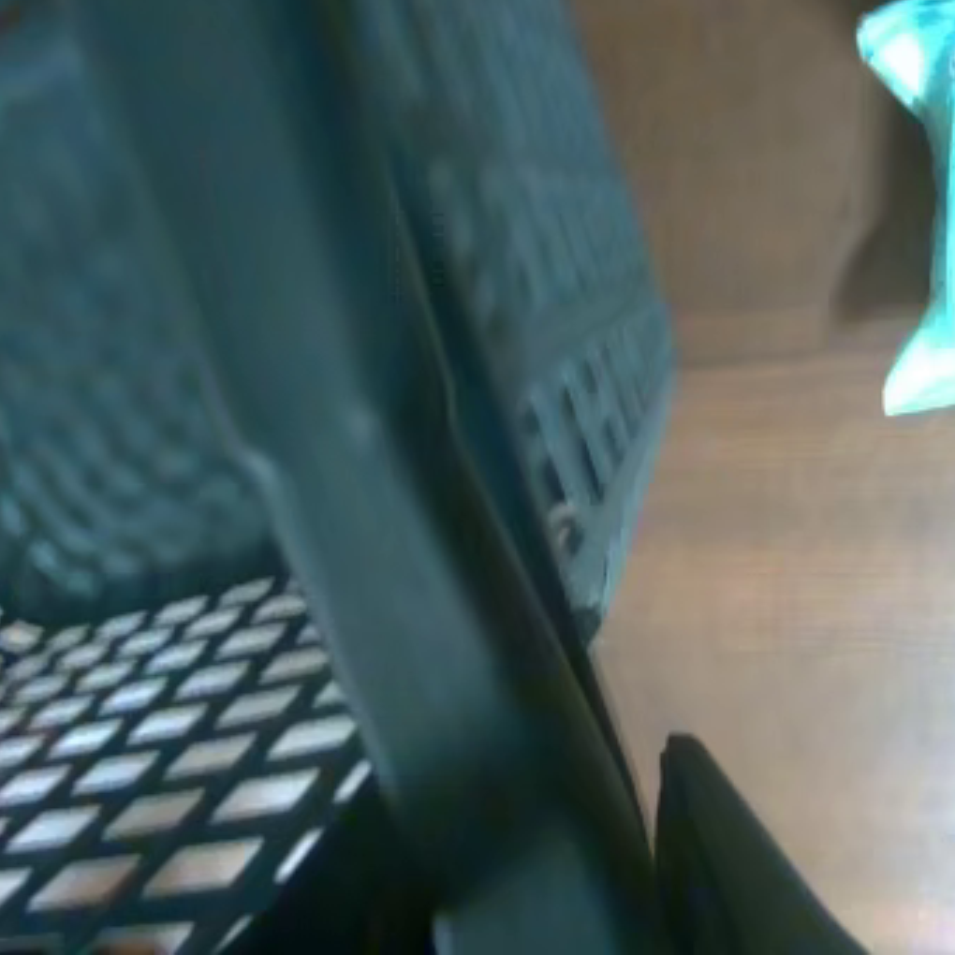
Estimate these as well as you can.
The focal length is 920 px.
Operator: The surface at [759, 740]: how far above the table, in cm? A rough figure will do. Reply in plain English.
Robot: It's 0 centimetres up.
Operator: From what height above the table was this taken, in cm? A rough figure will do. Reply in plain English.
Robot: It's 34 centimetres up.
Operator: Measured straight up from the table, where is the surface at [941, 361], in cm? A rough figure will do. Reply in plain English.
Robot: It's 4 centimetres up.
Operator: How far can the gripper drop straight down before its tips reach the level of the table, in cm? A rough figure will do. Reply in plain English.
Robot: The tips are 26 centimetres up.
